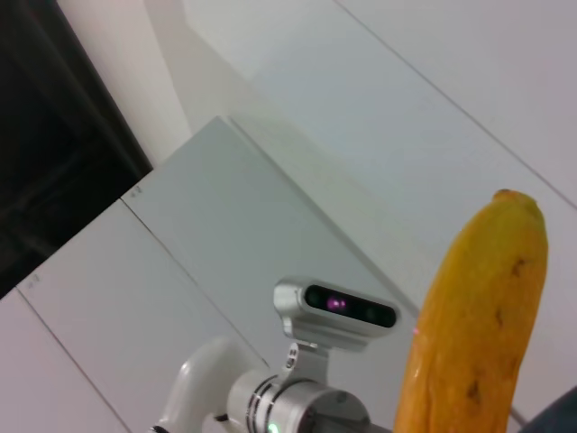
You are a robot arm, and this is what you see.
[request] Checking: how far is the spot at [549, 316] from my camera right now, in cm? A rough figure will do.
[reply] 80 cm.
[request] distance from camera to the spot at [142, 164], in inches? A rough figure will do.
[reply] 119 in.
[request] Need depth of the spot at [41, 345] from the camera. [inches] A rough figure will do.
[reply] 54 in.
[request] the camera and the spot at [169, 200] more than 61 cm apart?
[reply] Yes.
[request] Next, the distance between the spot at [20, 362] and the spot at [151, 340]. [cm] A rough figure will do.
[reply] 33 cm.
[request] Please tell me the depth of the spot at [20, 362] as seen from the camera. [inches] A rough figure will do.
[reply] 54 in.
